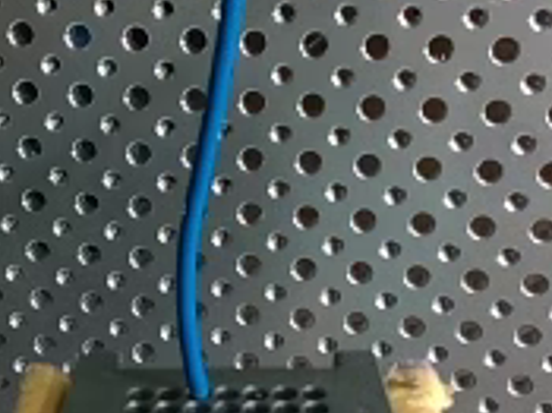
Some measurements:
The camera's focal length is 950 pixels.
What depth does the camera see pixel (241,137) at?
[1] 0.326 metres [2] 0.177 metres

[1] 0.326 metres

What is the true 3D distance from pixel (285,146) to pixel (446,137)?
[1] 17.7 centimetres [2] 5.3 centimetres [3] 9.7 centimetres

[2] 5.3 centimetres

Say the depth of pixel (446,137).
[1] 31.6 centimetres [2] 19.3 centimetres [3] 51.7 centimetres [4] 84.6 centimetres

[1] 31.6 centimetres

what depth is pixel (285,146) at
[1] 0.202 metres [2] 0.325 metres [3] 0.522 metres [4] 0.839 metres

[2] 0.325 metres

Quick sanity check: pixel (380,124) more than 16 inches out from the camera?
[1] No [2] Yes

[1] No

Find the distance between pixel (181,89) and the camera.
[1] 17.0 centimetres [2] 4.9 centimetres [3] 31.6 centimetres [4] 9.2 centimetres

[3] 31.6 centimetres

